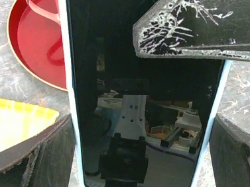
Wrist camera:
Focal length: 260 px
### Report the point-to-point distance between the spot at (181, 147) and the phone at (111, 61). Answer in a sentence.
The distance of the spot at (181, 147) from the phone at (111, 61) is about 6.3 cm.

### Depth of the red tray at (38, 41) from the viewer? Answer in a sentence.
Seen from the camera, the red tray at (38, 41) lies at a depth of 47.8 cm.

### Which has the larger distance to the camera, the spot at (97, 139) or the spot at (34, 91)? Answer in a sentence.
Between the spot at (97, 139) and the spot at (34, 91), the one lying at greater depth is the spot at (34, 91).

